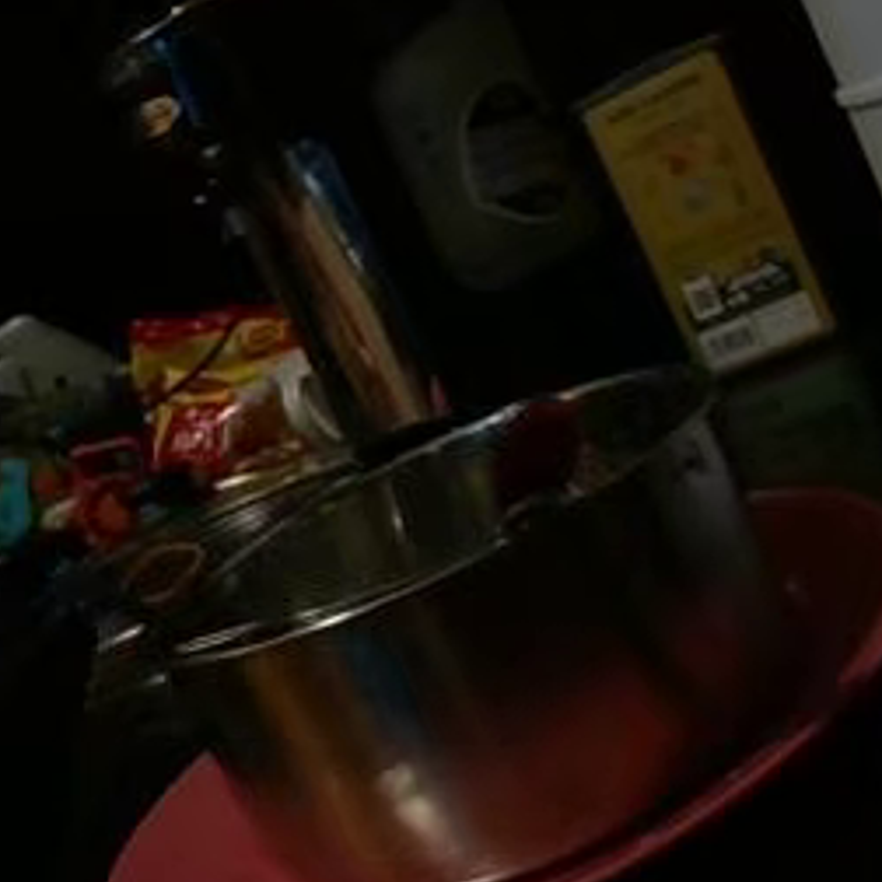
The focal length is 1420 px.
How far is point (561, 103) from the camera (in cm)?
67.3
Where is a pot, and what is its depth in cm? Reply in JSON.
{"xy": [509, 635], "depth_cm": 27.7}
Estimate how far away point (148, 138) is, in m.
0.617
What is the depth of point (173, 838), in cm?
38.3
